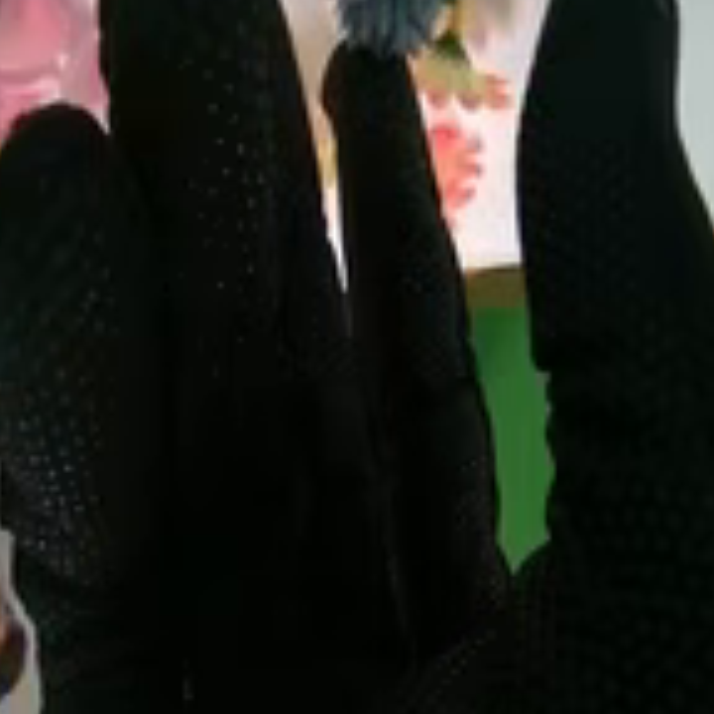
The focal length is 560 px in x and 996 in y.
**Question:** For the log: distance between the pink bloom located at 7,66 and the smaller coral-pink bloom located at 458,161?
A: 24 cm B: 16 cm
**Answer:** B

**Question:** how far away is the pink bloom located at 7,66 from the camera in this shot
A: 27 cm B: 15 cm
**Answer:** B

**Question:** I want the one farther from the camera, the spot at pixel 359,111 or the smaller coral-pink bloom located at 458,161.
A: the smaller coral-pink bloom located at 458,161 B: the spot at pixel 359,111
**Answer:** A

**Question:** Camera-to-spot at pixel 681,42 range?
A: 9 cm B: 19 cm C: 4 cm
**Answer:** B

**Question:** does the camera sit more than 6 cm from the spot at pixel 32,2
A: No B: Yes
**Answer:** B

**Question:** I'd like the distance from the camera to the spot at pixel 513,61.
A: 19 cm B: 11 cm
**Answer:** A

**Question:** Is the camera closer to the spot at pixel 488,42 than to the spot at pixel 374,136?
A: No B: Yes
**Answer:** A

